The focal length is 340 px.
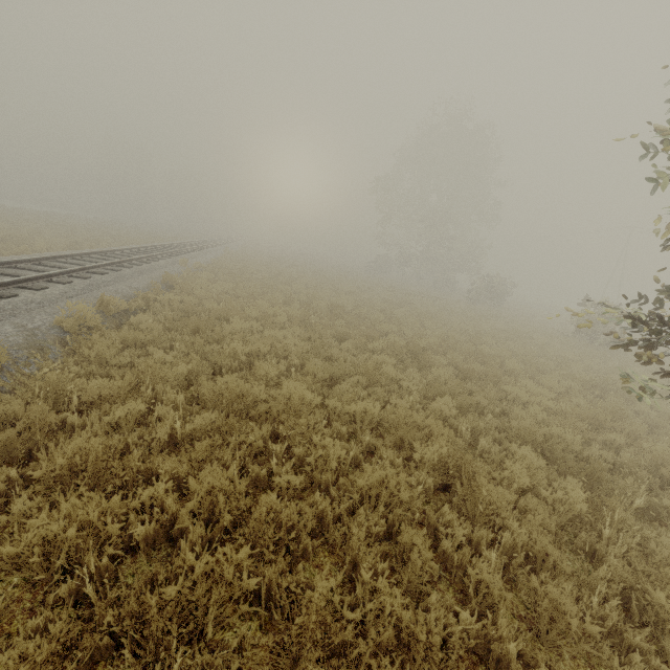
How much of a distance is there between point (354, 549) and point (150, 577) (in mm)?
1857

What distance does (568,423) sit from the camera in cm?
690

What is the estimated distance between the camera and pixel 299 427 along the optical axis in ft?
16.5

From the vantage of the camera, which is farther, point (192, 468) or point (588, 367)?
point (588, 367)

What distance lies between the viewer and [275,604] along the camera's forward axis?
2990 millimetres

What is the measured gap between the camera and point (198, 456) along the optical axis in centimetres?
406

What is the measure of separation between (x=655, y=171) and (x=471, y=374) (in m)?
5.56

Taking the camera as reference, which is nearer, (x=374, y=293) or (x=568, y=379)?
(x=568, y=379)

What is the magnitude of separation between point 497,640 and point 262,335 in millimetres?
8022

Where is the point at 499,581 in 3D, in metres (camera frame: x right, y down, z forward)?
(1.54, 2.30, 3.13)

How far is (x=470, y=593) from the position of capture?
333cm

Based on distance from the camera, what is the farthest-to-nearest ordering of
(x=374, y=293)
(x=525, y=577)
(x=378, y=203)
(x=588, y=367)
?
(x=378, y=203) → (x=374, y=293) → (x=588, y=367) → (x=525, y=577)

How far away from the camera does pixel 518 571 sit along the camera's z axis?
12.3 feet

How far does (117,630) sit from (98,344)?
5.12 m

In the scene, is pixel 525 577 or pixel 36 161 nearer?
pixel 525 577

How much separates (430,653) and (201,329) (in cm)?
770

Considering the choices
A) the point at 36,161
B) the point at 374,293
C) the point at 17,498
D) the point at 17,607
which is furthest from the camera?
the point at 36,161

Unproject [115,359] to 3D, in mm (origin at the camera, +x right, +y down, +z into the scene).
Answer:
(-4005, 449, 6117)

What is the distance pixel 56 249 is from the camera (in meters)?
16.6

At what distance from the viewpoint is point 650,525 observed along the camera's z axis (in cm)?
518

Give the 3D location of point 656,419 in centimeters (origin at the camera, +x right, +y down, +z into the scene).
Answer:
(836, 219, 870)

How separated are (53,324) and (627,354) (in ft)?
78.8
